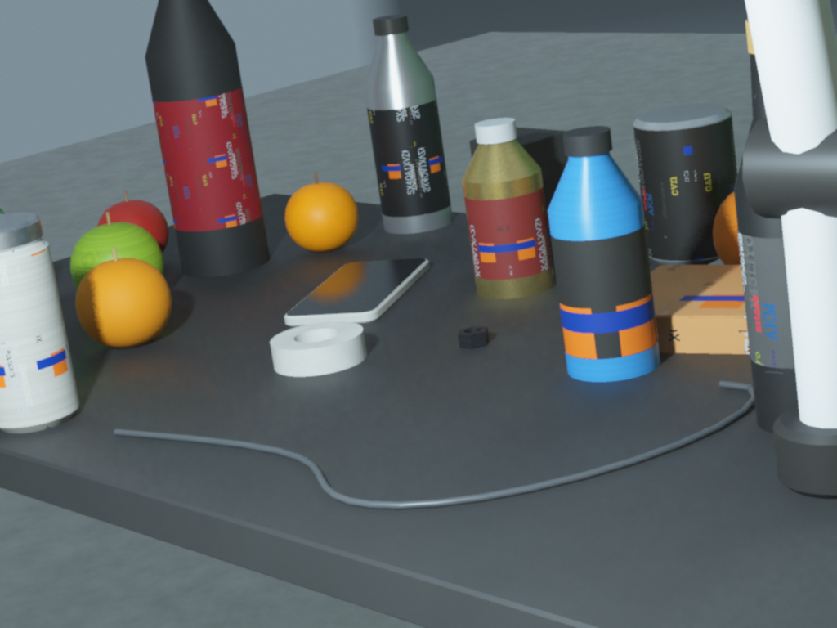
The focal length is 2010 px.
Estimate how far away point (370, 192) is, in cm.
507.6
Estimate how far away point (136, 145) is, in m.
6.244
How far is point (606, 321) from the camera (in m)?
1.260
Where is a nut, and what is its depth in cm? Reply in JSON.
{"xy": [473, 337], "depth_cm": 138.0}
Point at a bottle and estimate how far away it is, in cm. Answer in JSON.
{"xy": [507, 216], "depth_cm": 147.6}
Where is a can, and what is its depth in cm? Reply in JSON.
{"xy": [684, 178], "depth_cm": 149.2}
